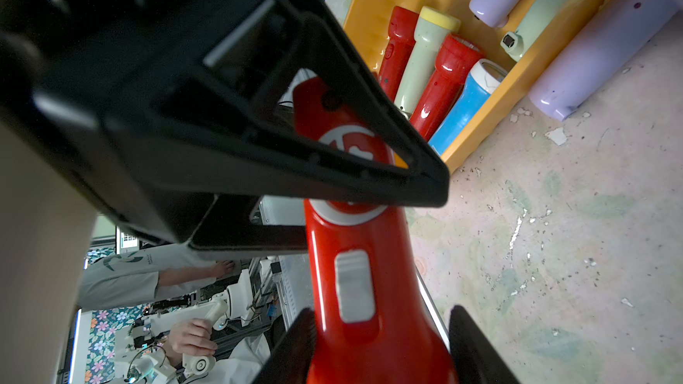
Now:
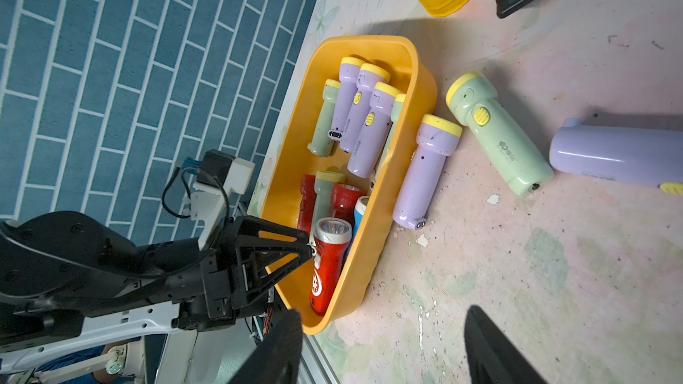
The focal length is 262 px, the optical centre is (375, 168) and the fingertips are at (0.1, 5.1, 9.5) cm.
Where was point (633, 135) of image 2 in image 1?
out of view
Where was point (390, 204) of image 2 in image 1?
[534, 77]
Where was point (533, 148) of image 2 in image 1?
out of view
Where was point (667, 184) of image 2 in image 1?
out of view
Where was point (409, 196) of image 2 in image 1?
[577, 71]
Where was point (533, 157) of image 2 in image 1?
out of view
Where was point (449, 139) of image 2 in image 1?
out of view
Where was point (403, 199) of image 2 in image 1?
[560, 74]
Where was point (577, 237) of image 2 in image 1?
out of view
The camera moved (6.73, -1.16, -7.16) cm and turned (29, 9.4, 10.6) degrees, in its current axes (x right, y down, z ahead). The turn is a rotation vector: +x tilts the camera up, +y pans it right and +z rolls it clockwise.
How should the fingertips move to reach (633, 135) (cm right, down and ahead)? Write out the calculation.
Same point in image 1: out of view, so can't triangulate
Estimated depth ≈ 18.2 cm
Right of the camera = (x - centre x) · depth / focal length = (633 - 375) · 18.2 / 262 = 17.9 cm
Down from the camera = (y - centre y) · depth / focal length = (135 - 168) · 18.2 / 262 = -2.3 cm
From the fingertips = (right, down, depth) - fingertips = (17.9, -2.3, 18.2) - (0.1, 5.1, 9.5) = (17.8, -7.4, 8.7) cm
Between the fingers? no
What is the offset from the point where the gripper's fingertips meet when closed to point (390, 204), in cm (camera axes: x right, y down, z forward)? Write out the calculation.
Same point in image 1: (534, 77)
Lens distortion: small
With the camera's turn undone = (534, 77) rotated by (-29, -9.4, -10.6) degrees = (467, 194)
Parallax in x = 467 - 390 = 77 px
Pixels from centre = 467 - 375 = 92 px
Depth = (focal length · move right - pixels from centre · move ahead) / parallax = (262 · 6.73 - 92 · (-7.16)) / 77 = (1763.26 - (-658.72)) / 77 = 2421.98 / 77 = 31.5 cm
Right of the camera ≈ 1.9 cm
Down from the camera ≈ 4.0 cm
From the fingertips = (right, down, depth) - fingertips = (1.9, 4.0, 31.5) - (0.1, 5.1, 9.5) = (1.8, -1.1, 22.0) cm
Between the fingers? no
